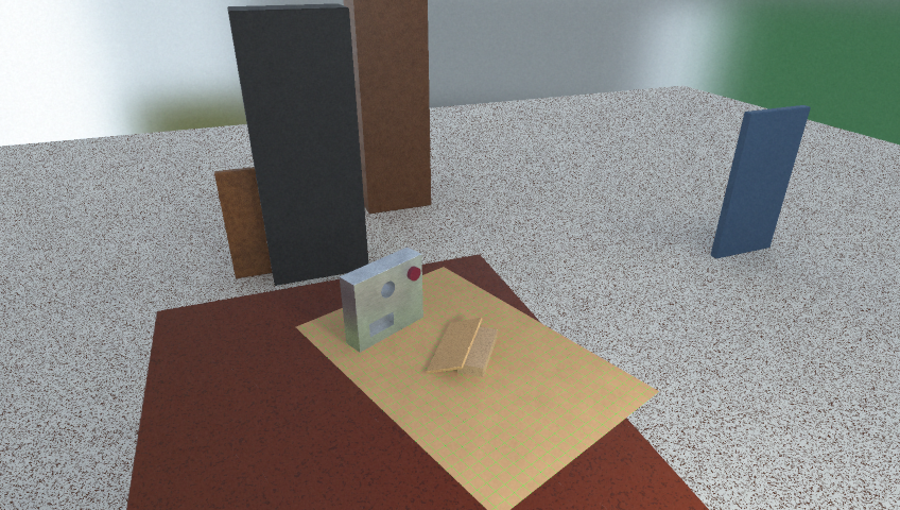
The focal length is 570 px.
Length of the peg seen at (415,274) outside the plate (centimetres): 1
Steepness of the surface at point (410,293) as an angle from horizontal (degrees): 90
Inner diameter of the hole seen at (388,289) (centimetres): 4
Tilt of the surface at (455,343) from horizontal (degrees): 21
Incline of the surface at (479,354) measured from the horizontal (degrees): 0
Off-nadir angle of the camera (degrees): 62
